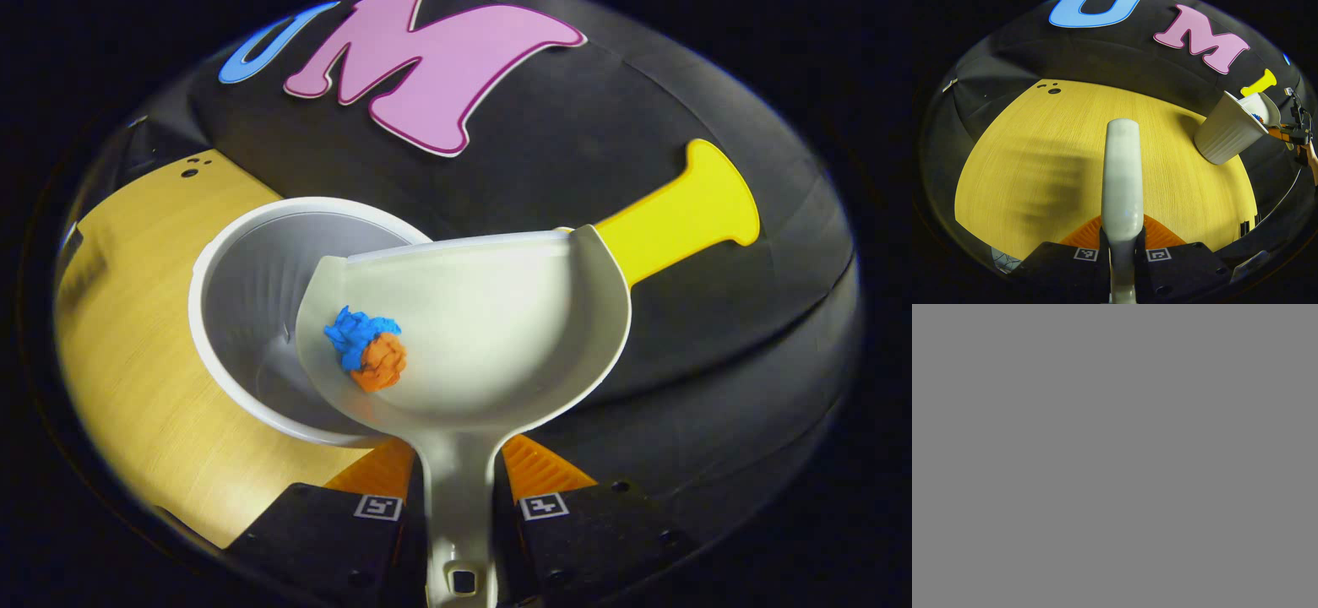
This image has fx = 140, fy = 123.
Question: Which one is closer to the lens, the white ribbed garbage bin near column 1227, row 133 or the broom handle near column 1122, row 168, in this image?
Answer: The broom handle

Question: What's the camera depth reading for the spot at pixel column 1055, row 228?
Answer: ~20.2 cm

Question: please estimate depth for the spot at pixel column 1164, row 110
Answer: ~53.1 cm

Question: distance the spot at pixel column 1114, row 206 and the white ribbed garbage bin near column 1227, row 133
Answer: ~41.2 cm

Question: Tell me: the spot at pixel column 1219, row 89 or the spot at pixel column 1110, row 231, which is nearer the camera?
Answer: The spot at pixel column 1110, row 231

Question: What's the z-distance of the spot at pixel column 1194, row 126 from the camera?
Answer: ~51.6 cm

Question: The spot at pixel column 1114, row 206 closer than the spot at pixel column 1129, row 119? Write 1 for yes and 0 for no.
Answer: 1

